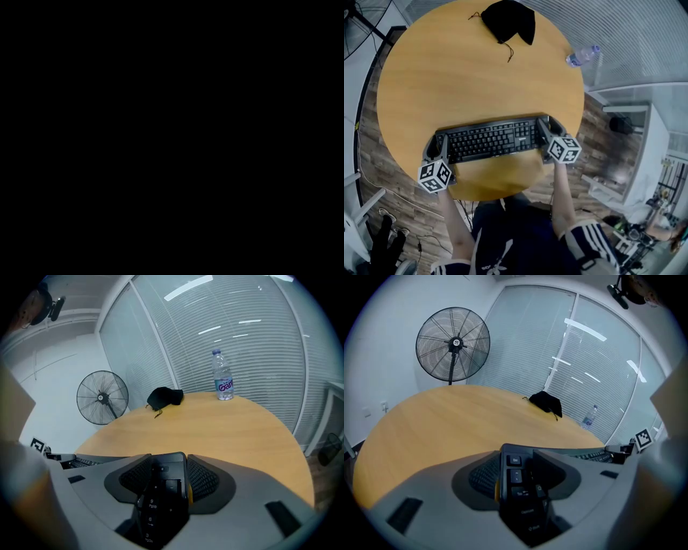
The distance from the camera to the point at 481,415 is 22.3 cm.
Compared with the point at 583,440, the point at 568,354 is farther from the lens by 28.0 cm.
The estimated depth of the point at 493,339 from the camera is 74.3 cm.
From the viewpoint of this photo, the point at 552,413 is 52.3 cm away.
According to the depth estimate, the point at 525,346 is 69.4 cm from the camera.
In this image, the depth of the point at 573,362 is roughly 61.3 cm.
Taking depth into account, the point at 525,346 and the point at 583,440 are 93.9 cm apart.
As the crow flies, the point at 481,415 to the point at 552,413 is 46.0 cm.
